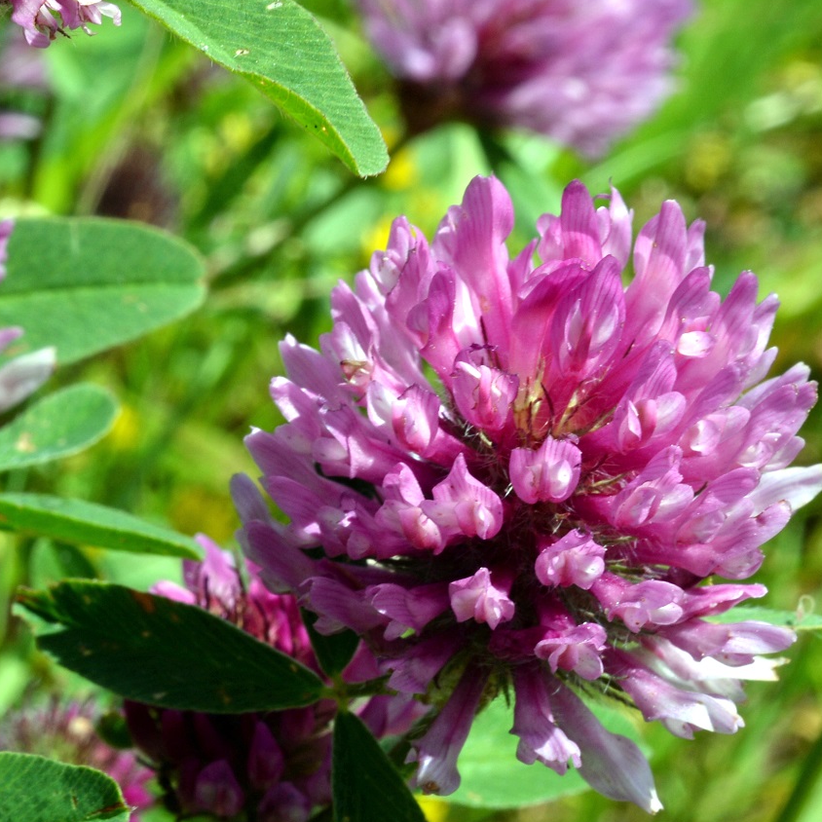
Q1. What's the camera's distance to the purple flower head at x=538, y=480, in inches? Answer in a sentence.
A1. The distance between the lens and the purple flower head at x=538, y=480 is 6.2 inches.

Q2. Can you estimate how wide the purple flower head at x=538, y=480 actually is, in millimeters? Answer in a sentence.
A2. The width across the purple flower head at x=538, y=480 works out to 29 millimeters.

